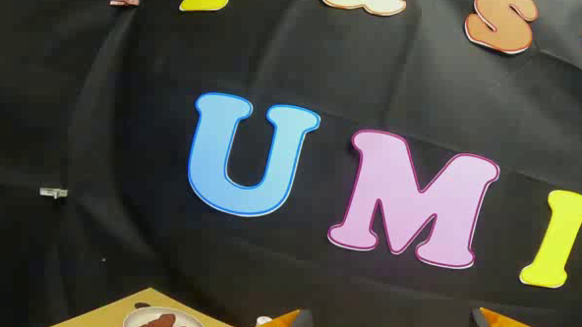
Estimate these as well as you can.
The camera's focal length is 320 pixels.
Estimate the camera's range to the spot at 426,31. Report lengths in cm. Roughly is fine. 69
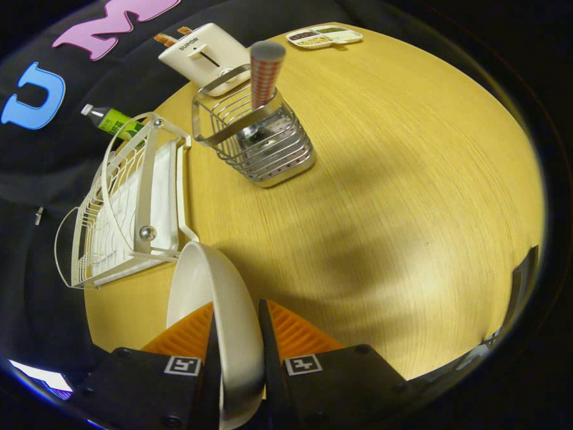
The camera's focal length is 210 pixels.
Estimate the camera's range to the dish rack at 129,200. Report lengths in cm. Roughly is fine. 32
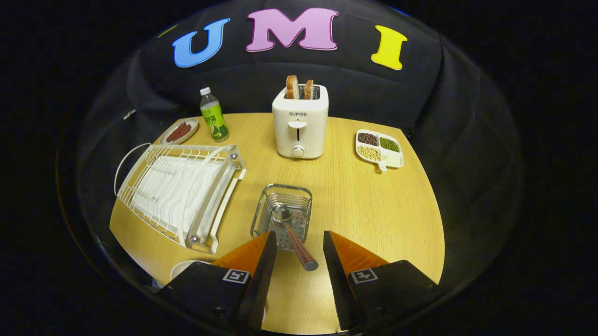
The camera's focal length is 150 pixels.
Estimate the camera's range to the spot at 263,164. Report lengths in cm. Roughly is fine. 38
